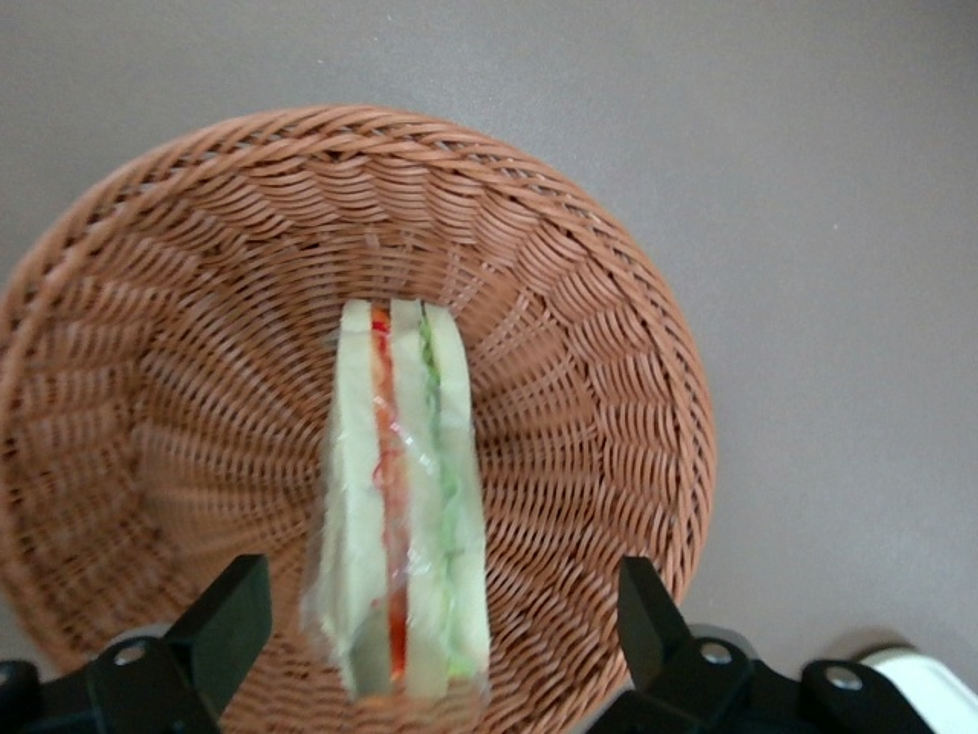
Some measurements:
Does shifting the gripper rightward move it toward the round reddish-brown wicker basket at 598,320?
yes
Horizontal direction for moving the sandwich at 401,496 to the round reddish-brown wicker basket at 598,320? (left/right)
right
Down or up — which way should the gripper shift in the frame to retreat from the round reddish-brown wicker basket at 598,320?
down
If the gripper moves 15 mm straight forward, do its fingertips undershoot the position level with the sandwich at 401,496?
yes
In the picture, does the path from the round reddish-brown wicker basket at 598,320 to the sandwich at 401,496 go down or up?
down
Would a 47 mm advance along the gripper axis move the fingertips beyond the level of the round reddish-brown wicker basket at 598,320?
no
